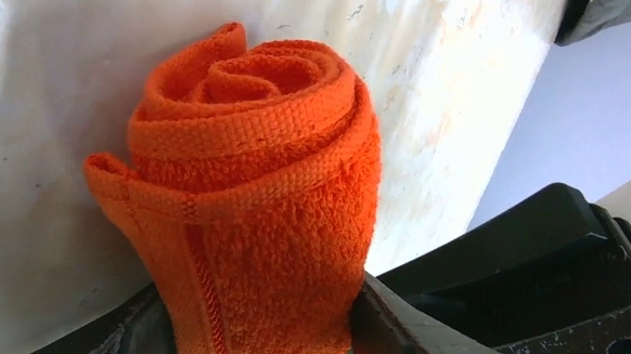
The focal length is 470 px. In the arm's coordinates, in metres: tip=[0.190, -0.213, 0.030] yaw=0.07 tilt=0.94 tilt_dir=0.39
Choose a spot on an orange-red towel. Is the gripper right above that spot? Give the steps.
Orange-red towel: pixel (240, 208)
Where the gripper would land: (209, 252)
Gap right in the image ≈ -0.032 m, ignoring height (the point only appears right of the landing spot because of the viewpoint)
Gap up in the image ≈ 0.050 m
Image right, in the arm's axes = (cos(yaw), sin(yaw)) = (cos(0.07), sin(0.07)) = (0.998, 0.070)
Image up, in the arm's axes = (-sin(yaw), cos(yaw)) = (-0.070, 0.998)
Move = gap right * image right + gap up * image up = -0.032 * (0.998, 0.070) + 0.050 * (-0.070, 0.998) = (-0.035, 0.048) m
Target = tip + move = (0.190, -0.213) + (-0.035, 0.048) = (0.155, -0.165) m
Distance to move = sqrt((-0.035)^2 + 0.048^2) = 0.059 m
Lined up (within 0.02 m)? 0.059 >= 0.02, so no
